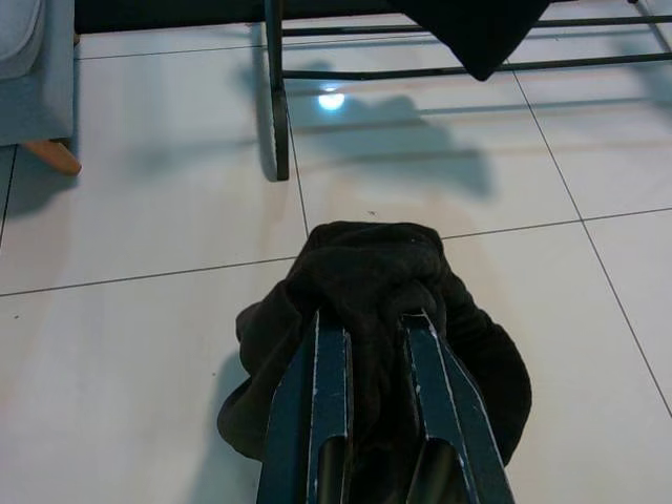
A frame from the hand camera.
As far as I can tell, point 460,469 is 6.4 cm from the camera.
From the viewpoint of this photo, point 221,335 is 76.3 cm away.
In the comparison between point 623,200 and point 209,407, the closer to the camera is point 209,407.
The distance separating point 460,469 and point 623,200 is roughly 108.5 cm.
The distance between the lens and point 412,138 is 96.7 cm.
From the lens, point 609,324 is about 83.0 cm away.
